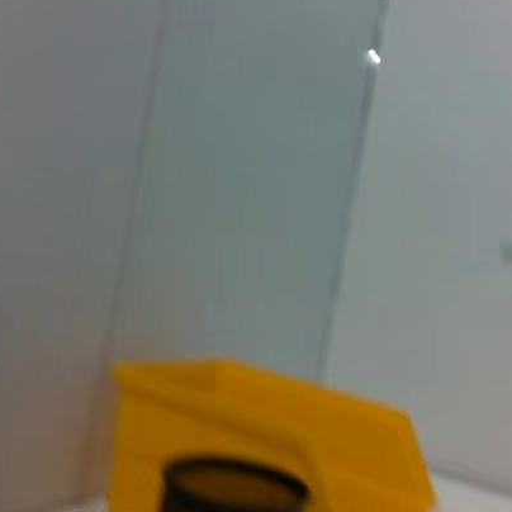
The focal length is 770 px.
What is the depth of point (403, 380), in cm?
90.4
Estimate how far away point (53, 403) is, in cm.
58.6
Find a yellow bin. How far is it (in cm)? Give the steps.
Pixel: (351, 446)
Edges: (115, 446), (418, 446)
Size in the image = 418 - 115 = 303 px
Real size: about 22.8 cm
Depth = focal length * real size / size in the image = 770 * 22.8 / 303 = 57.9 cm
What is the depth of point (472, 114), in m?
0.88
